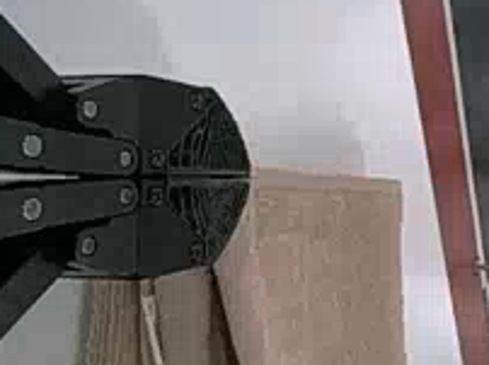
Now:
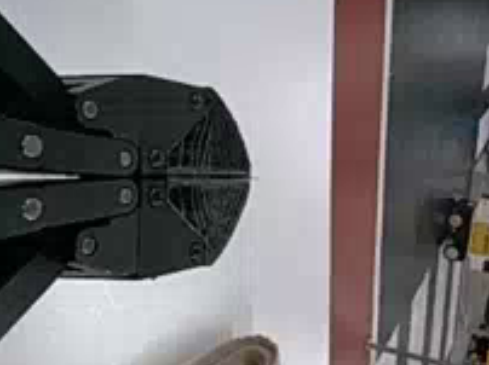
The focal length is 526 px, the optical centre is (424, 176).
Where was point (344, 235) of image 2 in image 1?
[434, 162]
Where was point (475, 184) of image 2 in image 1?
out of view
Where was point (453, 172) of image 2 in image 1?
out of view
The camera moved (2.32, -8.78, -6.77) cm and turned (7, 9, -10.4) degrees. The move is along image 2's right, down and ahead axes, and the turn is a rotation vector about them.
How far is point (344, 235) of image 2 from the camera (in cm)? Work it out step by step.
In image 1: (434, 162)
Lens distortion: small
With the camera's turn undone = (434, 162) rotated by (-7, -9, 10.4) degrees = (348, 221)
Shift in y = 221 - 235 = -14 px
Pixels from centre = 221 - 176 = 45 px
Depth = (focal length * move down - pixels from centre * move ahead) / shift = (526 * (-8.78) - 45 * (-6.77)) / (-14) = (-4618.28 - (-304.65)) / (-14) = -4313.63 / (-14) = 308.1 cm
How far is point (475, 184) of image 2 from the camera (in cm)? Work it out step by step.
In image 1: out of view, so can't triangulate
Depth: about 697.2 cm
